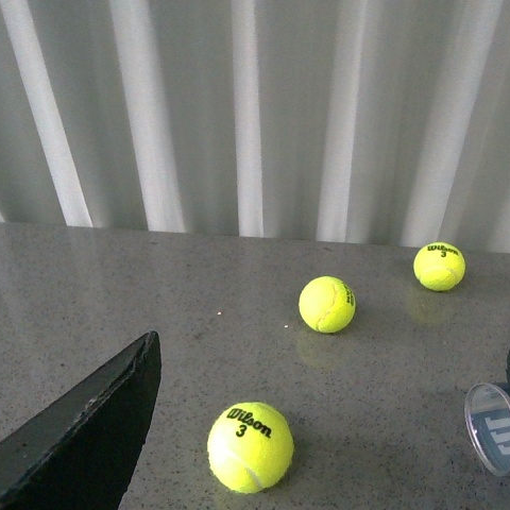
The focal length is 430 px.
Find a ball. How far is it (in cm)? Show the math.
Position in the image: (251, 445)
Edge pixels: (208, 450), (292, 444)
Size in the image = √((292 − 208)² + (450 − 444)²) = 84 px
Physical size ≈ 6.5 cm
Depth = focal length × physical size ÷ size in the image = 430 × 6.5 ÷ 84 = 33.3 cm
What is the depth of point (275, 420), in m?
0.336
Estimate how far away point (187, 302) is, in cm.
55.4
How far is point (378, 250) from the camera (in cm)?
70.4
